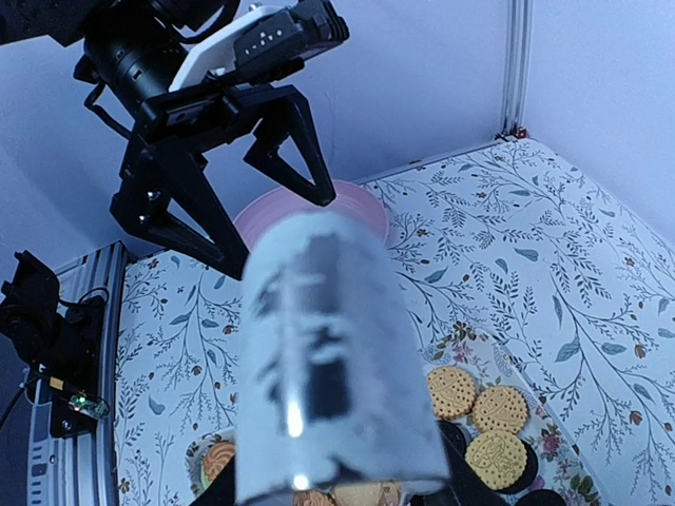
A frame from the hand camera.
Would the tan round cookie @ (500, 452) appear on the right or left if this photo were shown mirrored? Left.
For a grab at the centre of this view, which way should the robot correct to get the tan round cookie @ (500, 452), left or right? Right.
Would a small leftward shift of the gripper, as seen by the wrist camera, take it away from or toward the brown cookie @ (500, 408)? Away from.
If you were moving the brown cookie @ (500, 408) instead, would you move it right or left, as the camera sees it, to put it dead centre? Left.
